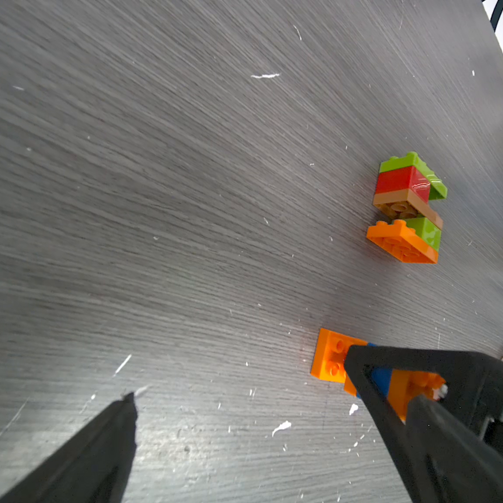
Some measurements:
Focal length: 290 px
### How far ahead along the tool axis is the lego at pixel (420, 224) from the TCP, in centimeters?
It's 16.7 cm.

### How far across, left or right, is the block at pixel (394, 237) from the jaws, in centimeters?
From here, 10.1 cm right.

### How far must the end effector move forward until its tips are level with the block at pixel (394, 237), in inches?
The block at pixel (394, 237): 5.9 in.

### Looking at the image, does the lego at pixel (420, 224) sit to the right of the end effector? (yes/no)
Yes

